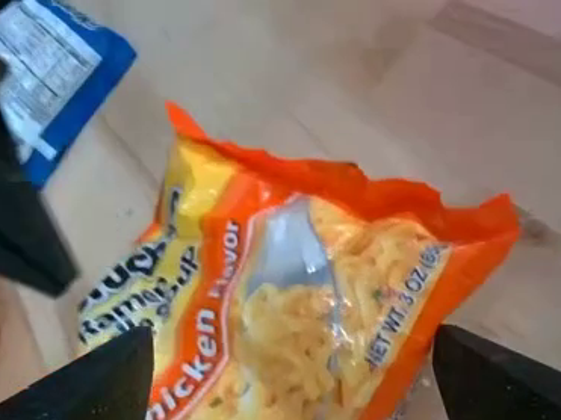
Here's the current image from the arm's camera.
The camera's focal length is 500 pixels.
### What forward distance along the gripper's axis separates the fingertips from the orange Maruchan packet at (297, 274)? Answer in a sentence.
The axial distance from the jaws to the orange Maruchan packet at (297, 274) is 2.2 cm.

